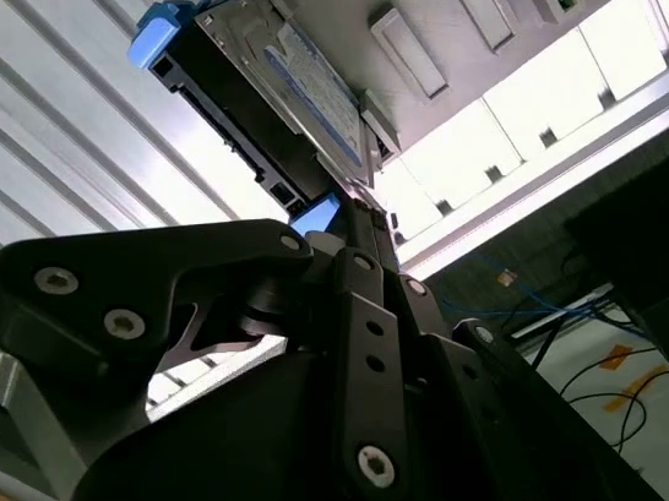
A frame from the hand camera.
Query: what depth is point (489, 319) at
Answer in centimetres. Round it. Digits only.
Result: 140
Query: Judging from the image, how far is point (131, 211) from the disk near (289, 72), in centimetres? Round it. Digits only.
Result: 20
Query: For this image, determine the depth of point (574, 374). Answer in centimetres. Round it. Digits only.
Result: 136
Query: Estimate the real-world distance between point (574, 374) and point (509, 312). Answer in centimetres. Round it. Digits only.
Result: 24
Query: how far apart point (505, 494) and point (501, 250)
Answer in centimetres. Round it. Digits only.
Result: 129
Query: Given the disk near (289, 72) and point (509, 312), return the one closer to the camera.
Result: disk near (289, 72)
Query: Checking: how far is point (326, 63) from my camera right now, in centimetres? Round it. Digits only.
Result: 27
